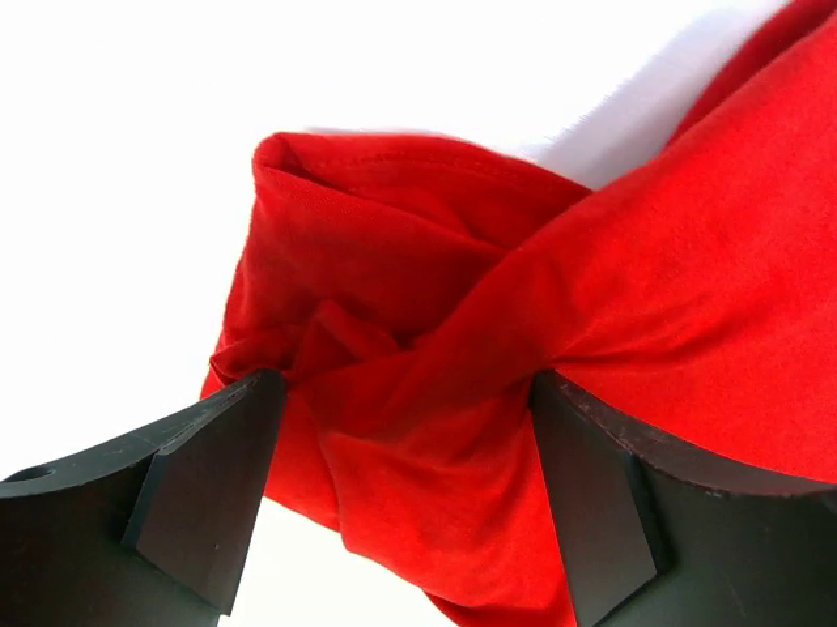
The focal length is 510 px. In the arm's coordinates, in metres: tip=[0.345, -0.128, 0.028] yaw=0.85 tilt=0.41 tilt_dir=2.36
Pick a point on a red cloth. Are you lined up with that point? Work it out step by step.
Red cloth: pixel (416, 273)
Where the gripper would land: (402, 376)
Gap right in the picture: about 0.004 m
Gap up in the picture: about 0.033 m
Picture right, in the arm's axes = (cos(yaw), sin(yaw)) = (cos(0.85), sin(0.85)) = (0.660, 0.751)
Picture up, in the arm's axes = (-sin(yaw), cos(yaw)) = (-0.751, 0.660)
Move = gap right * picture right + gap up * picture up = 0.004 * (0.660, 0.751) + 0.033 * (-0.751, 0.660) = (-0.022, 0.025) m
Target = tip + move = (0.345, -0.128) + (-0.022, 0.025) = (0.323, -0.103) m
Distance to move = sqrt((-0.022)^2 + 0.025^2) = 0.033 m
Lined up (within 0.02 m)? 0.033 >= 0.02, so no
